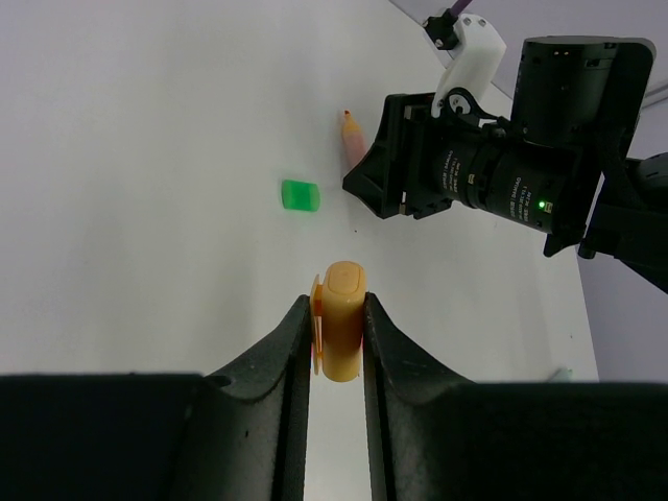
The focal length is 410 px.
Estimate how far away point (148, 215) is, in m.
0.282
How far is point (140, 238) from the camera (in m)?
0.275
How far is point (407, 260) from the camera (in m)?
0.450
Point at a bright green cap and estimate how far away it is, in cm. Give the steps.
Pixel: (300, 195)
Opposite edges: (299, 210), (302, 182)
Apparent span = √((302 - 299)² + (210 - 182)²) = 28 px
Real span ≈ 2.6 cm
Depth = focal length · real span / apparent span = 410 · 2.6 / 28 = 38.1 cm
